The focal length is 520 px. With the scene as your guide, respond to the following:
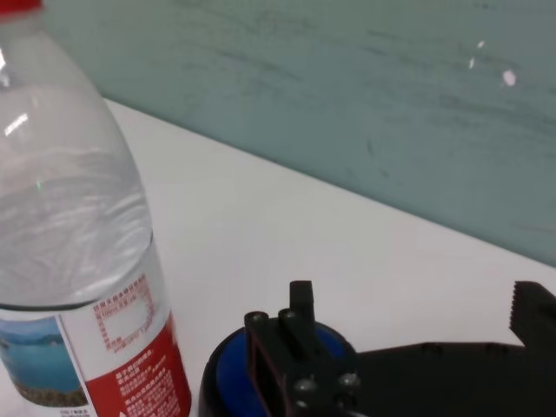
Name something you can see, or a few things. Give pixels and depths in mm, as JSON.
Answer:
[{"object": "button", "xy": [228, 378], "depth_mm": 252}, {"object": "bottle", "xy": [79, 261], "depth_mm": 167}]

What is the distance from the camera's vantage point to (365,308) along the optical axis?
13.58 inches

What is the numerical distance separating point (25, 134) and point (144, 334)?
3.19 inches

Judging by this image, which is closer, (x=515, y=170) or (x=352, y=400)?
(x=352, y=400)

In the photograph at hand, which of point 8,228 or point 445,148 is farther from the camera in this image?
point 445,148

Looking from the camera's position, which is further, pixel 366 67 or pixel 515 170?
pixel 366 67

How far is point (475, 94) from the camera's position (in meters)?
0.359

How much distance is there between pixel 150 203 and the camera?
1.580ft

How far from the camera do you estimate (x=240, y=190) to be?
0.492m

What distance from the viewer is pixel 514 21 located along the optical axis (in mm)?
323

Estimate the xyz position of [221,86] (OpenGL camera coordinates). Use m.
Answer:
(-0.068, 0.136, -0.552)

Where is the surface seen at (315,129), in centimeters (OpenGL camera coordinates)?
(2.7, 7.9, -48.0)

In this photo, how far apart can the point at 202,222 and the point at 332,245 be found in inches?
4.55

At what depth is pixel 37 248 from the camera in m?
0.161

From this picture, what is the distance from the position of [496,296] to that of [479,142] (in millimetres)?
107

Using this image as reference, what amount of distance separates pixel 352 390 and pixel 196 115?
537 millimetres

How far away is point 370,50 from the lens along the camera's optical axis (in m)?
0.404

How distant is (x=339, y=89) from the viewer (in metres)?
0.442
